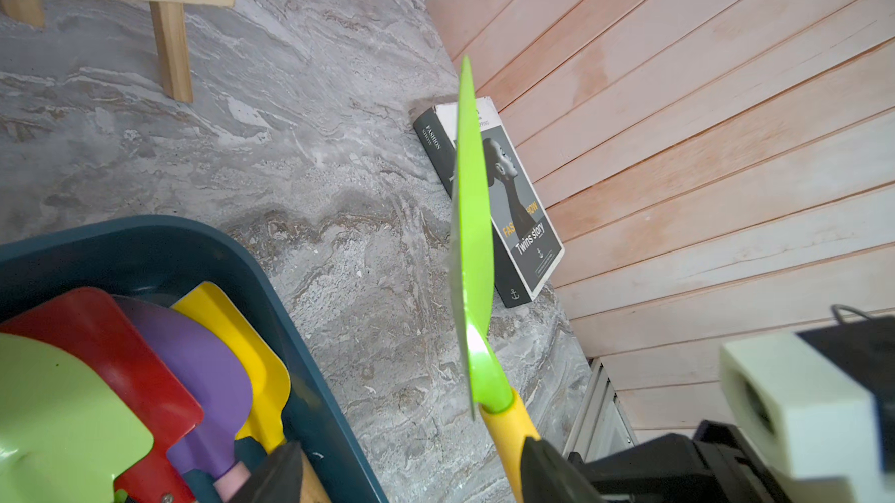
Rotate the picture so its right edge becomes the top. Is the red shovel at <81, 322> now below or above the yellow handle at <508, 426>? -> Below.
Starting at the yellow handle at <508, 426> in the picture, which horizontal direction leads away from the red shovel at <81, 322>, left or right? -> Right.
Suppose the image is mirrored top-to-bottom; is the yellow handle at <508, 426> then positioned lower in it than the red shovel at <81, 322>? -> No.
